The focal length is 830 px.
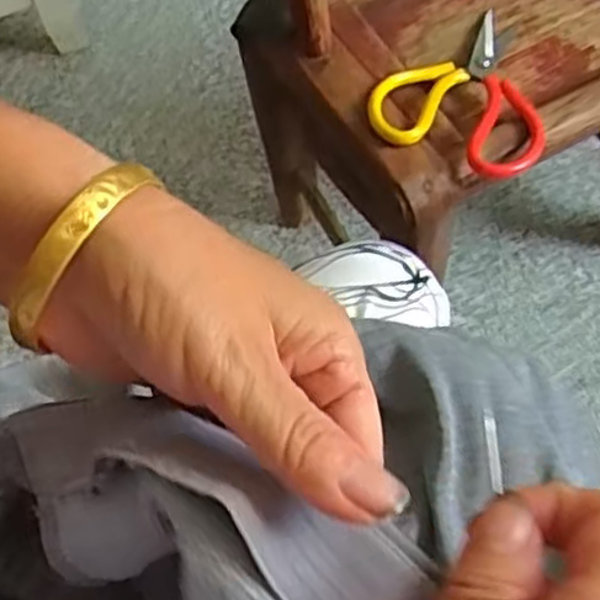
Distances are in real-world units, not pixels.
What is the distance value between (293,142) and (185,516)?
2.052 ft

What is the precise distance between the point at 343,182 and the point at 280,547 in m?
0.55

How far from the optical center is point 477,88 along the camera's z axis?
2.151 feet

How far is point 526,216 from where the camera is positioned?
3.184 ft

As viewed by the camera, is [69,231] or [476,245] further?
[476,245]

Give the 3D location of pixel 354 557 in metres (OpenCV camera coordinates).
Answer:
(0.014, 0.066, 0.210)

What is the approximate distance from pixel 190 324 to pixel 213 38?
961 mm

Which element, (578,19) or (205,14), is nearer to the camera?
(578,19)

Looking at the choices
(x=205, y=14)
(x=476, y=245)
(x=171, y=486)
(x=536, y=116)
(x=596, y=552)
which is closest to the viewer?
(x=596, y=552)

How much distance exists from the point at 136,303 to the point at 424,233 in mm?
441

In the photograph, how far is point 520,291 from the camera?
3.022 feet

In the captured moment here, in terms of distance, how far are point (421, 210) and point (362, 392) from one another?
15.68 inches

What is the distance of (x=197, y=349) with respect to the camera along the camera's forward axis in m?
0.20

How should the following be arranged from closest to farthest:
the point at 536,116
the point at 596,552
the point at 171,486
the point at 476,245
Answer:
the point at 596,552 → the point at 171,486 → the point at 536,116 → the point at 476,245

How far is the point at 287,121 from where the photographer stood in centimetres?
77.0

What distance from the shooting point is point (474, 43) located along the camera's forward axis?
0.68 meters

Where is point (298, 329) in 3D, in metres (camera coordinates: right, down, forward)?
(0.000, 0.008, 0.223)

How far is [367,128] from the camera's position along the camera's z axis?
0.62 m

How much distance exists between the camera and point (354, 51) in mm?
695

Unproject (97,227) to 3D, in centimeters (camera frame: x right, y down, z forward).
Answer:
(-5.0, -1.8, 20.3)

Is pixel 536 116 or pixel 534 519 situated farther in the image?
pixel 536 116

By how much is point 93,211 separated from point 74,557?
0.390ft

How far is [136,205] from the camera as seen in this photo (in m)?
0.21
